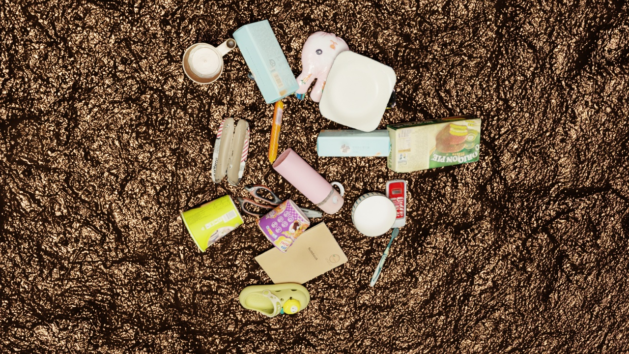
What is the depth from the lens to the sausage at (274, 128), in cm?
110.3
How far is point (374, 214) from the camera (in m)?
1.16
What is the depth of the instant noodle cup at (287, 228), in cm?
112.2
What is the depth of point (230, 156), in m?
1.03
